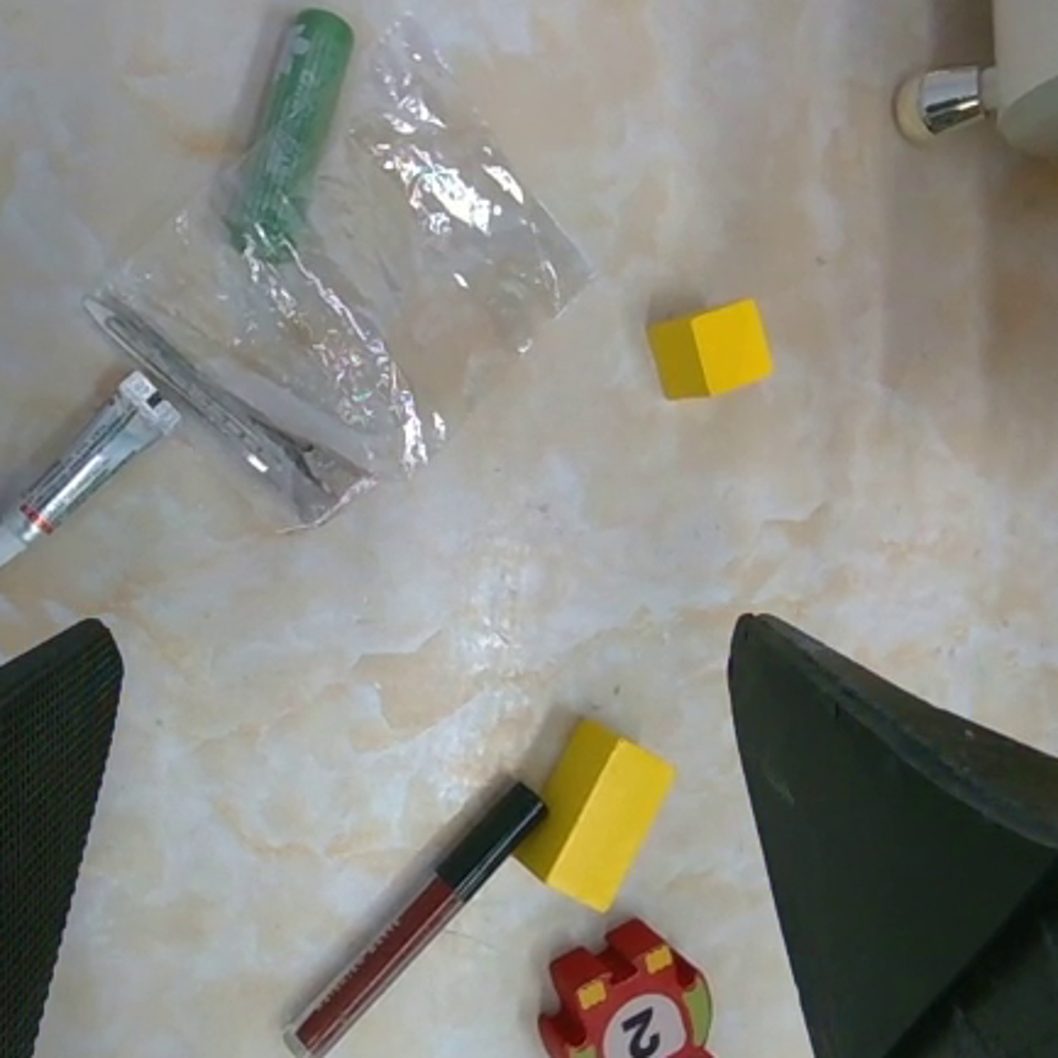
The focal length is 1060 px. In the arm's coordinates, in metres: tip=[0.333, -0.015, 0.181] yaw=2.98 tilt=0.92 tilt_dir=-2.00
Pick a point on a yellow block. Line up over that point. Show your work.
Yellow block: at (609, 780)
Going straight down, the gripper lands at: (235, 575)
Gap right in the image ≈ 0.111 m
Gap up in the image ≈ -0.063 m
Image right, in the arm's axes = (cos(yaw), sin(yaw)) = (cos(2.98), sin(2.98)) = (-0.987, 0.161)
Image up, in the arm's axes = (-sin(yaw), cos(yaw)) = (-0.161, -0.987)
Move = gap right × image right + gap up × image up = 0.111 × (-0.987, 0.161) + (-0.063) × (-0.161, -0.987) = (-0.099, 0.080) m
Goal = tip + move = (0.333, -0.015) + (-0.099, 0.080) = (0.234, 0.065) m
Length of the move = √((-0.099)² + 0.080²) = 0.127 m
Already lined up (within 0.02 m)? 0.127 ≥ 0.02, so no
